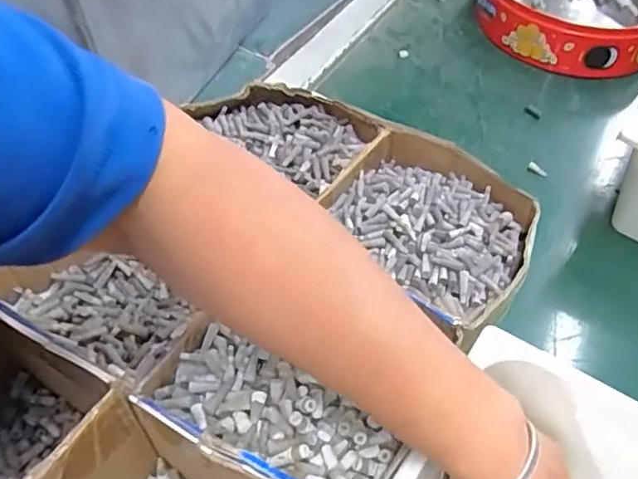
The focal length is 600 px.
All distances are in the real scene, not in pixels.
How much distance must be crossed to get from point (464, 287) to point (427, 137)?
12.6 centimetres

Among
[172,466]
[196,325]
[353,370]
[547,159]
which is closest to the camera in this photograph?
[353,370]

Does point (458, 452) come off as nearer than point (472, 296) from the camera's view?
Yes

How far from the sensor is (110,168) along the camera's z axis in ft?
0.70

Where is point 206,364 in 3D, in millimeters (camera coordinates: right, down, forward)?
(-57, 66, 326)

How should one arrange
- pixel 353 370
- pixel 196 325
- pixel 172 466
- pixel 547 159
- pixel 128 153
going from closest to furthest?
pixel 128 153
pixel 353 370
pixel 196 325
pixel 172 466
pixel 547 159

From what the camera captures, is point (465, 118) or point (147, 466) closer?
point (147, 466)

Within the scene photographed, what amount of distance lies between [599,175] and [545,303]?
0.18 metres

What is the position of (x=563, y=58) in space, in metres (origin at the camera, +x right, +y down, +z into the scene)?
(0.282, -0.207, 0.663)

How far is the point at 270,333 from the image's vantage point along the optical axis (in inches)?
10.06

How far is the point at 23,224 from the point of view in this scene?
21.2 centimetres

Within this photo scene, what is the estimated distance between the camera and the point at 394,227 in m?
0.39

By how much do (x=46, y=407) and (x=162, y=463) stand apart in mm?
95

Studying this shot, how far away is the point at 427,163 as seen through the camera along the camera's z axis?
440mm

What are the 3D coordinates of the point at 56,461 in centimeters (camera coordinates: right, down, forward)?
(-11.7, 10.1, 28.7)

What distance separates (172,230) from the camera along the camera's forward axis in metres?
0.24

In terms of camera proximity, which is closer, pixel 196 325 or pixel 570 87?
pixel 196 325

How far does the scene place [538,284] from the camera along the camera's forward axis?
523mm

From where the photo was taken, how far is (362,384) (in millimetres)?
259

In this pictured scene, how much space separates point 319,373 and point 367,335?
31 millimetres

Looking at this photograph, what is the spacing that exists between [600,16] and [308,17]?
38.0 cm

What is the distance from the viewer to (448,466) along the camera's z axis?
0.869ft

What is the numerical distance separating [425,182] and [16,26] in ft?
0.89
